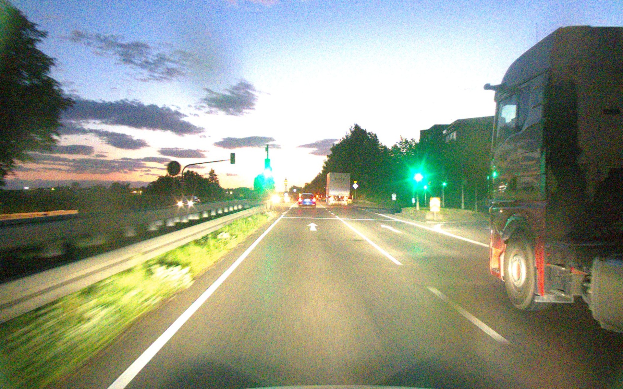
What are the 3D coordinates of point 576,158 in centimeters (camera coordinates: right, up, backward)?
(290, 35, -586)

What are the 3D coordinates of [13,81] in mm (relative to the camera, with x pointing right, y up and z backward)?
(-14333, 4971, -24790)

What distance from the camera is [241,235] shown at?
1579cm

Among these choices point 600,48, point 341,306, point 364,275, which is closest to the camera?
point 600,48

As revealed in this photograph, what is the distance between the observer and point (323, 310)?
6840 mm

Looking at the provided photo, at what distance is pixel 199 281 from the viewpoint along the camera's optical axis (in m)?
8.83

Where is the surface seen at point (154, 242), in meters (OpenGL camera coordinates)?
(-2.62, -0.79, -8.50)

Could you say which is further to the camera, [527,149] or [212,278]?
[212,278]

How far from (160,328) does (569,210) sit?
481 centimetres

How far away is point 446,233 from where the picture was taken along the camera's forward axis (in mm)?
20797

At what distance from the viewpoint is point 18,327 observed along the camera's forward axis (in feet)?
15.0

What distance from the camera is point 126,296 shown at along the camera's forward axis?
6241 mm

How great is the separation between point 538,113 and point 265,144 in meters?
28.6

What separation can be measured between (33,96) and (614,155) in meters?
28.1

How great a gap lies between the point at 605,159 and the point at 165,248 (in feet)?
22.5

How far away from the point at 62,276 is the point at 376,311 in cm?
376

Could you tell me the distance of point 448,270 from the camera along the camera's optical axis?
10.8 metres

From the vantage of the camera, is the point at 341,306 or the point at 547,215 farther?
the point at 341,306

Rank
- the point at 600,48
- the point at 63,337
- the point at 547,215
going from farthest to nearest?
the point at 547,215, the point at 600,48, the point at 63,337

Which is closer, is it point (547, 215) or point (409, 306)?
point (547, 215)

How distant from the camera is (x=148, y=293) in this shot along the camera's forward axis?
267 inches

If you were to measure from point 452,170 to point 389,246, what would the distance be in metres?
65.5

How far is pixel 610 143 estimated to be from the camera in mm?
5832
